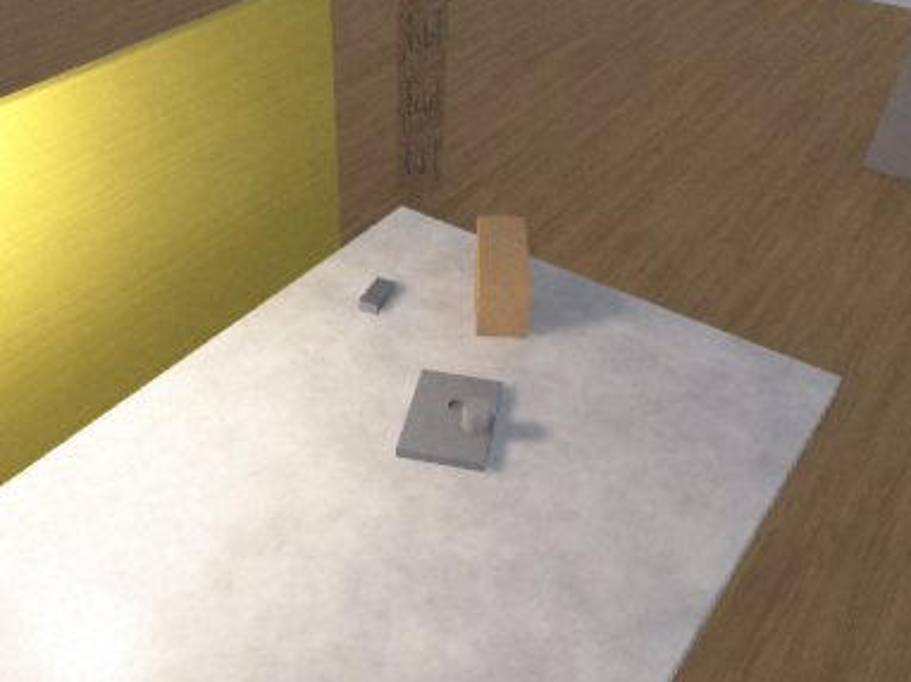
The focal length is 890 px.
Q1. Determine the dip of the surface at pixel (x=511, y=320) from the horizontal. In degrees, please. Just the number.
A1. 90

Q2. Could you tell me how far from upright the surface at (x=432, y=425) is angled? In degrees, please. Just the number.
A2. 90

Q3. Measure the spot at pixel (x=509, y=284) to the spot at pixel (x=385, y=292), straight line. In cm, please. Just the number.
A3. 19

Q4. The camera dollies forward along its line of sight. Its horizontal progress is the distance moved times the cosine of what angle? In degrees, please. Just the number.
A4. 39

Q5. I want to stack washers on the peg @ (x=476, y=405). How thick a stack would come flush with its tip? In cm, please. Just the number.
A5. 3

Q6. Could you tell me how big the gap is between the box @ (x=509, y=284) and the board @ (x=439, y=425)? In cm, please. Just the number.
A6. 10

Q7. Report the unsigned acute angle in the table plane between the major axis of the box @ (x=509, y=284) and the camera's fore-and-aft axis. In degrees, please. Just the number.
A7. 2

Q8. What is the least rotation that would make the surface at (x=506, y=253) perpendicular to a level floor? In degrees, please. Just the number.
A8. 90

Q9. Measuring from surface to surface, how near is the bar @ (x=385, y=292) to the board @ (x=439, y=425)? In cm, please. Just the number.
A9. 15

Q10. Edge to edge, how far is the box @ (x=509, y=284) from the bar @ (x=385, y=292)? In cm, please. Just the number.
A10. 12

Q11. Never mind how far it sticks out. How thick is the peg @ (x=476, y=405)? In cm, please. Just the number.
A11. 3

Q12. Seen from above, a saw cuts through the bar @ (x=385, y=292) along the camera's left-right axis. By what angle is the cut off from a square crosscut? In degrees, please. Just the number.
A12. 20

